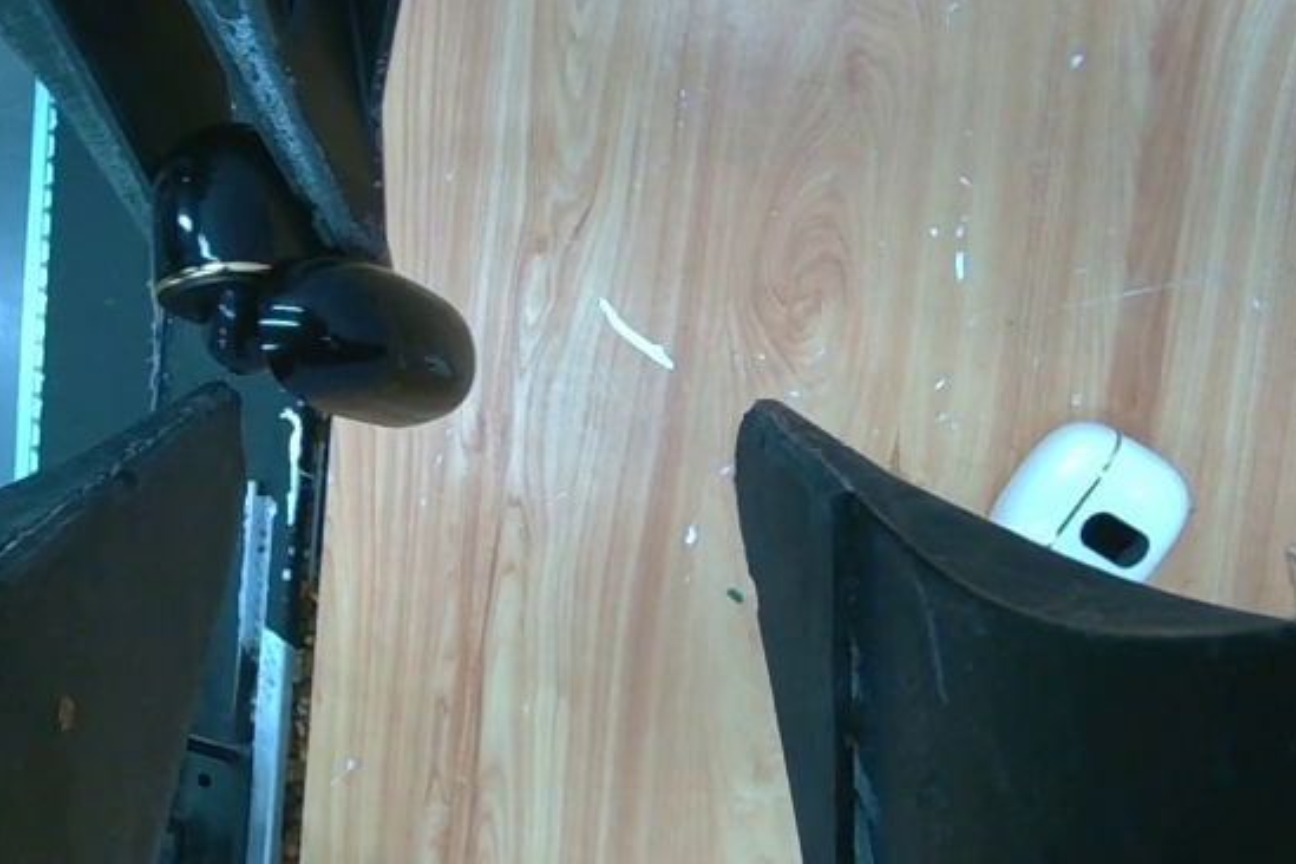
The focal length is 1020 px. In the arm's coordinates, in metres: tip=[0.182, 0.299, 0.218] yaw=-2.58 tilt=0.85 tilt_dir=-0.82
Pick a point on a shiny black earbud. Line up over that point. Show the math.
Shiny black earbud: at (312, 315)
Spot straight below the gripper: (648, 316)
Gap right in the image ≈ -0.023 m
Gap up in the image ≈ 0.014 m
Image right, in the arm's axes = (cos(yaw), sin(yaw)) = (cos(-2.58), sin(-2.58)) = (-0.846, -0.533)
Image up, in the arm's axes = (-sin(yaw), cos(yaw)) = (0.533, -0.846)
Move = gap right * image right + gap up * image up = -0.023 * (-0.846, -0.533) + 0.014 * (0.533, -0.846) = (0.027, 0.000) m
Goal = tip + move = (0.182, 0.299) + (0.027, 0.000) = (0.209, 0.299) m
Length of the move = sqrt(0.027^2 + 0.000^2) = 0.027 m
Lined up before moving (within 0.02 m)? 0.027 >= 0.02, so no
